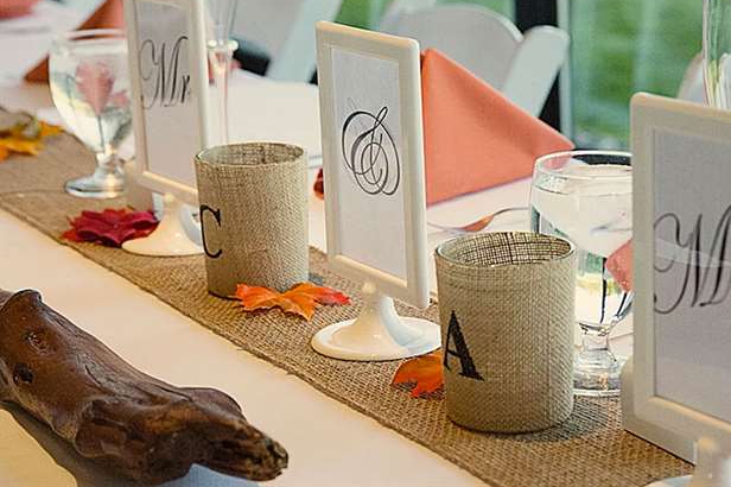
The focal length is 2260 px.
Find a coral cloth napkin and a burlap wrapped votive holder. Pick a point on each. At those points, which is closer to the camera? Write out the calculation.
Coral cloth napkin: pixel (474, 132), depth ≈ 179.2 cm
Burlap wrapped votive holder: pixel (507, 329), depth ≈ 127.1 cm
Comparison: 127.1 < 179.2
Answer: burlap wrapped votive holder
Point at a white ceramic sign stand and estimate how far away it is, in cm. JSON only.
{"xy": [374, 191], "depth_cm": 140.5}
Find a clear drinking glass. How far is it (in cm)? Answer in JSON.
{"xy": [595, 236], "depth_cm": 133.1}
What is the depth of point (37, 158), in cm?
200.3
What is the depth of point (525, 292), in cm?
126.6
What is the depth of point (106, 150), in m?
1.88
